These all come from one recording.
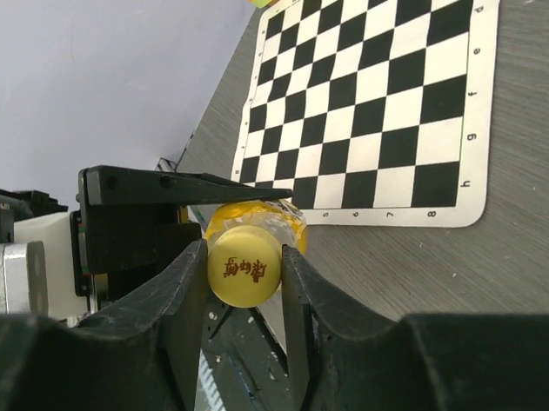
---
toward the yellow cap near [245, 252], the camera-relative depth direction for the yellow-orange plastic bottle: closer
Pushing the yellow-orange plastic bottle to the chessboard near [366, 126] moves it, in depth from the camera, farther
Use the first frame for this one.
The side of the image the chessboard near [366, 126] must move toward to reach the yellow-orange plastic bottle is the left.
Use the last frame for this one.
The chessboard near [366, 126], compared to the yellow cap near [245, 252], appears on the right side in the image.
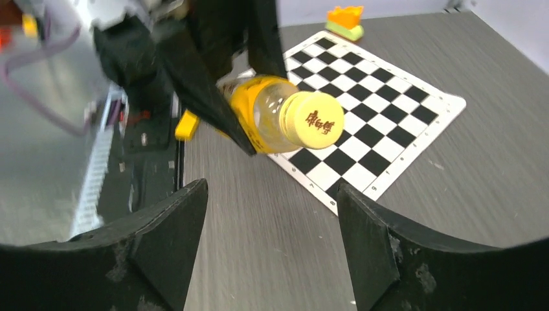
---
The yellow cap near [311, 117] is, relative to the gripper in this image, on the right.
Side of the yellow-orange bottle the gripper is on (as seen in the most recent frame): left
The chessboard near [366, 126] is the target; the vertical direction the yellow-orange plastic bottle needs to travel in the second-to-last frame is up.
